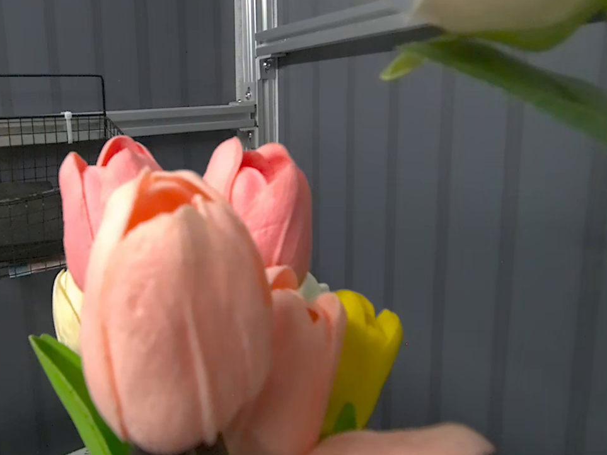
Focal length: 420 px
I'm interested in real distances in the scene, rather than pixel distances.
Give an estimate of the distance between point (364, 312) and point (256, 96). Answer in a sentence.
It comes to 48cm.
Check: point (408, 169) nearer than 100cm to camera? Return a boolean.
true
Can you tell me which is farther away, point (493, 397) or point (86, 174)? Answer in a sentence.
I think point (493, 397).
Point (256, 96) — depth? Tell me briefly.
Roughly 59cm from the viewpoint.
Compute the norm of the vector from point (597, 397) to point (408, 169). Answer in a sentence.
The distance is about 21cm.
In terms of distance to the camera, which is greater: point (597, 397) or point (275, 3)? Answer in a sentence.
Point (275, 3) is further away.
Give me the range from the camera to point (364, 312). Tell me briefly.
Close to 16cm.
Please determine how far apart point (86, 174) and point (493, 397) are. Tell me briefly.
Straight line: 44cm.
